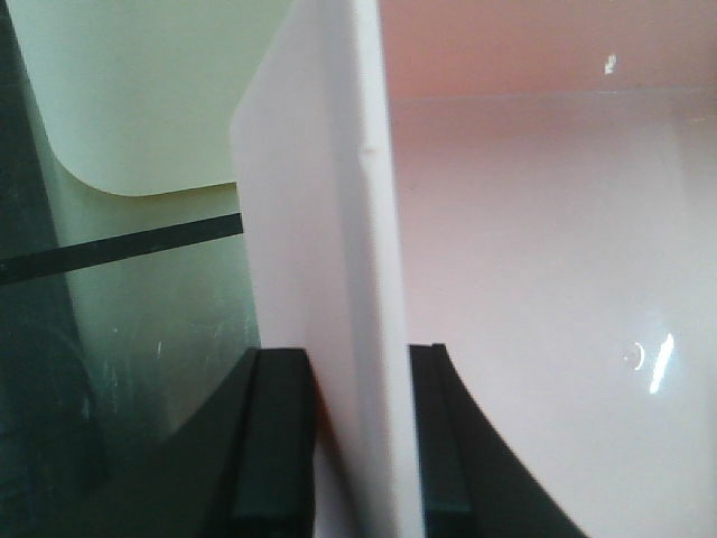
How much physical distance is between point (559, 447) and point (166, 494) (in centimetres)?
18.3

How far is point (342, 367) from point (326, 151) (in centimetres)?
3.5

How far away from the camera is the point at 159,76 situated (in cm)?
26.0

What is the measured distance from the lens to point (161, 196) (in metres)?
0.299

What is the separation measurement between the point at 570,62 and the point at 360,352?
0.172 meters

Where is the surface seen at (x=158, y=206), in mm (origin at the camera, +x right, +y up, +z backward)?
(-101, 20, -298)

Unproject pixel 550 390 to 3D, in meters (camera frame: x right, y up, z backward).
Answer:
(0.077, -0.055, -0.210)

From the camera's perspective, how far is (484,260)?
8.23 inches

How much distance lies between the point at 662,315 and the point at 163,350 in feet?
0.755

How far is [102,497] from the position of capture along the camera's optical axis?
6.6cm

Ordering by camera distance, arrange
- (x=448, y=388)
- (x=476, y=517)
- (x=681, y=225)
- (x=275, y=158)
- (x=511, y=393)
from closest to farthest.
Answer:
(x=476, y=517)
(x=448, y=388)
(x=275, y=158)
(x=511, y=393)
(x=681, y=225)

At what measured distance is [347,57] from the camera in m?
0.077

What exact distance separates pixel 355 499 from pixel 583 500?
0.516 feet

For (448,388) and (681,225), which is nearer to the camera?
(448,388)

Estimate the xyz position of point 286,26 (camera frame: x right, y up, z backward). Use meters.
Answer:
(-0.012, 0.042, -0.107)

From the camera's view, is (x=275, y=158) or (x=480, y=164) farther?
(x=480, y=164)

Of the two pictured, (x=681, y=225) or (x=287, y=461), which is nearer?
(x=287, y=461)

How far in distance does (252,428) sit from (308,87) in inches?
2.22

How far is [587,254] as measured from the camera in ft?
0.734

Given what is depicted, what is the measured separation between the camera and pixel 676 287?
0.773 feet

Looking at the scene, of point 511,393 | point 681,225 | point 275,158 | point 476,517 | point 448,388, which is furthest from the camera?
point 681,225

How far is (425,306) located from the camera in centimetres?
19.9

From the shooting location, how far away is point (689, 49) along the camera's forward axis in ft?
0.707
